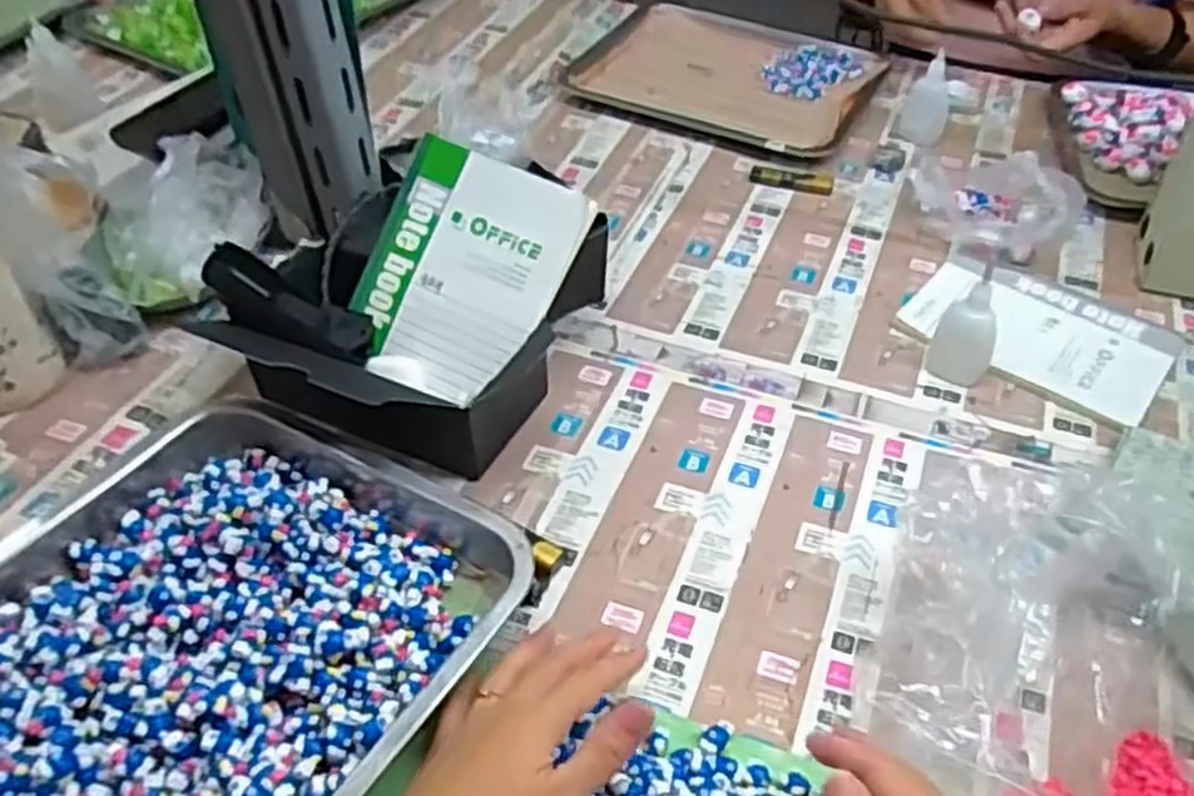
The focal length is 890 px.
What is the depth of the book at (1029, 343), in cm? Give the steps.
Opposite edges: (922, 287), (1159, 393)
Actual size ≈ 20.6 cm
Size in the image = √((1159 − 922)² + (393 − 287)²) = 260 px
Depth = focal length × actual size / size in the image = 890 × 20.6 / 260 = 70.5 cm
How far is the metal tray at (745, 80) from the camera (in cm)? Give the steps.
Opposite edges: (591, 47), (858, 113)
Actual size ≈ 30.5 cm
Size in the image = √((858 − 591)² + (113 − 47)²) = 275 px
Depth = focal length × actual size / size in the image = 890 × 30.5 / 275 = 98.7 cm
